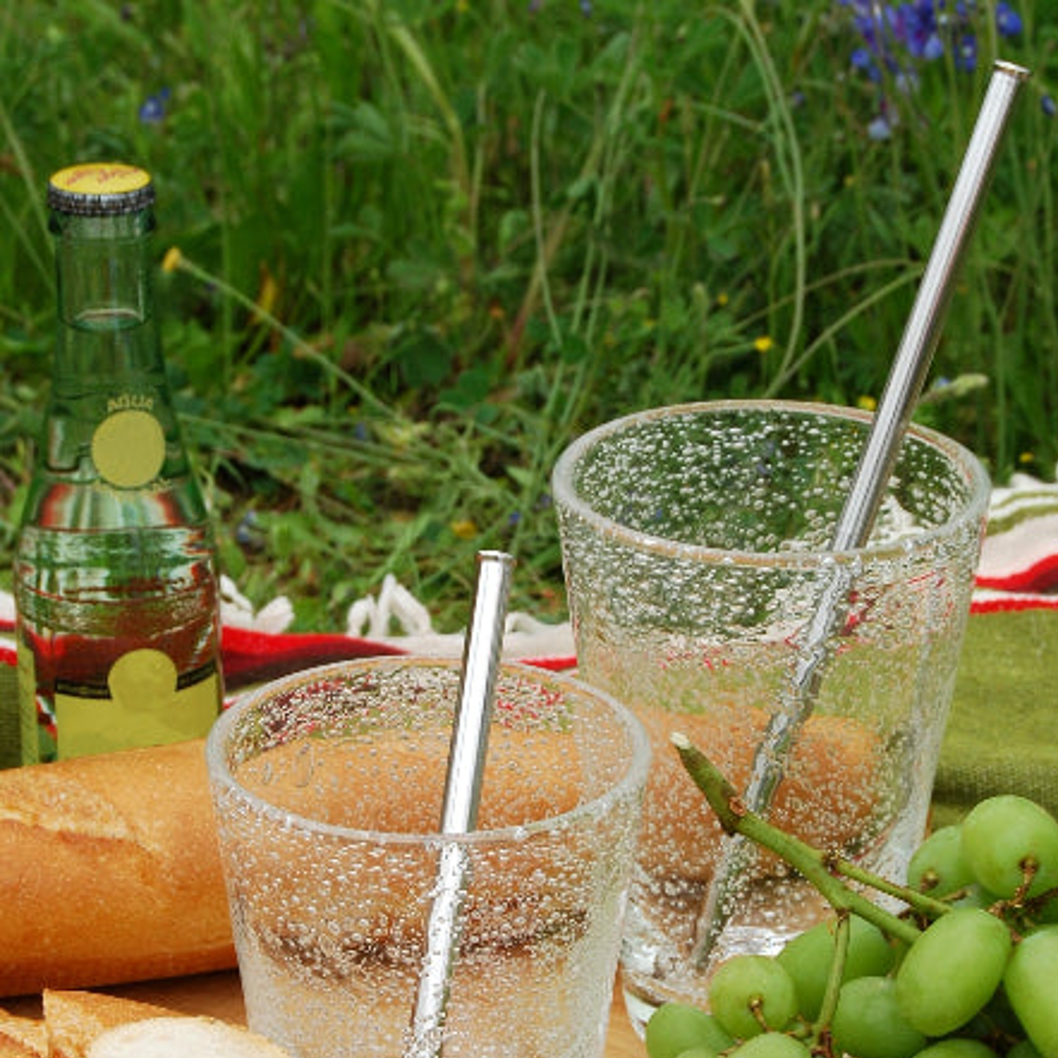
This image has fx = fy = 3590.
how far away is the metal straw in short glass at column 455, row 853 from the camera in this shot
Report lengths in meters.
~0.718 meters
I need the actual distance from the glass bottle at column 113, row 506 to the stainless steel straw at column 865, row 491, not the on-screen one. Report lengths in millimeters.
~201 millimeters
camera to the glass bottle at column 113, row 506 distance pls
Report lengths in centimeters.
~90.2 centimeters
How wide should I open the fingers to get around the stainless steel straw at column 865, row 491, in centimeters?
~0.7 centimeters
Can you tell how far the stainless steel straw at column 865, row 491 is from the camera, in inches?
~32.2 inches
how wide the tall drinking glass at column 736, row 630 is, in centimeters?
~8.6 centimeters
